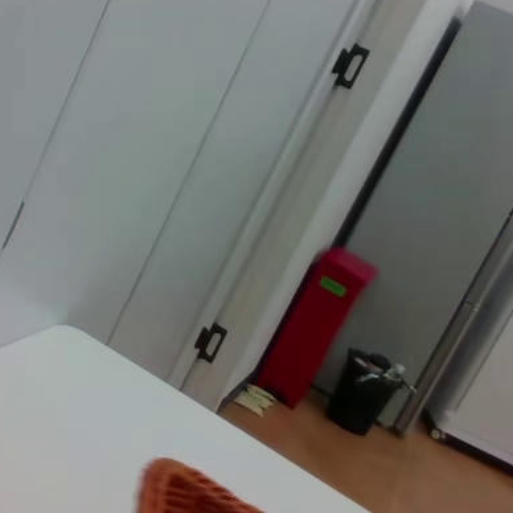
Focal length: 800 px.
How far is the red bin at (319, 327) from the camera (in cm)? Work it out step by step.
Physical size: about 63.7 cm
Opposite edges: (271, 393), (352, 253)
Size in the image = sqrt((352 - 271)^2 + (393 - 253)^2) = 162 px
Depth = focal length * physical size / size in the image = 800 * 63.7 / 162 = 314.6 cm
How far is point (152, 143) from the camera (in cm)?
84.8
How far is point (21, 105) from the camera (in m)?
0.576
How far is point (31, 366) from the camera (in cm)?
76.4
